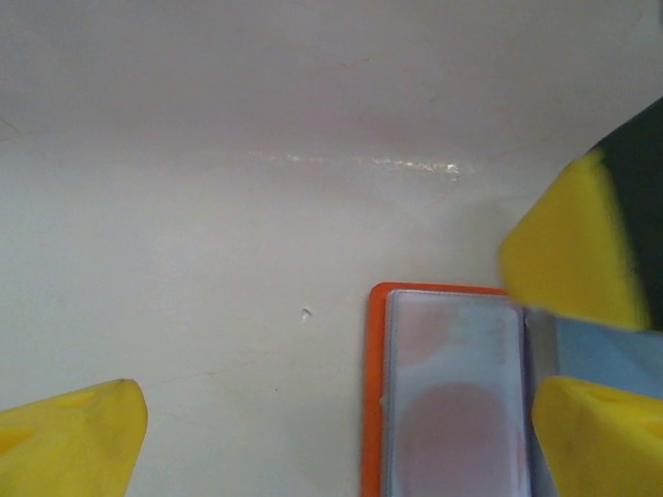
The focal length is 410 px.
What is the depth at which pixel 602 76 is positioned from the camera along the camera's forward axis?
0.227m

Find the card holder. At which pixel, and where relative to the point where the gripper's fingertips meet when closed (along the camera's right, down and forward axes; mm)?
(445, 399), offset (48, 31, 84)

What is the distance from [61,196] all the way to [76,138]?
3.1 centimetres

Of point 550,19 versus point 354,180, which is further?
point 550,19

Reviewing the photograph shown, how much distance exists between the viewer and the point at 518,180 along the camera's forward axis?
0.207m

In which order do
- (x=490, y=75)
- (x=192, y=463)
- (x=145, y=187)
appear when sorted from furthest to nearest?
(x=490, y=75) > (x=145, y=187) > (x=192, y=463)

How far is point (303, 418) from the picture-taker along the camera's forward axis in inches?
6.80

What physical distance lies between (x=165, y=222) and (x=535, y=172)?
0.186 m

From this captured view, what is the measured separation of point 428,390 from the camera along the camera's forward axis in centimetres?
17.8

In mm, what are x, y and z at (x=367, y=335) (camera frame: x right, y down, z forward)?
(16, 40, 183)

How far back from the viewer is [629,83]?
0.744 feet

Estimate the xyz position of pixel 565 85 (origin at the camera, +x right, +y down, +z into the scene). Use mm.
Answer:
(130, -90, 224)

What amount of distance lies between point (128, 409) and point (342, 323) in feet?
0.353

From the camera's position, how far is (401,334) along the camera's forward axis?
7.24 inches

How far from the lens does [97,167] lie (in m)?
0.198

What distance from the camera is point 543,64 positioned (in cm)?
22.7

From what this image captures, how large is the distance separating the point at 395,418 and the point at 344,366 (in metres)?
0.031
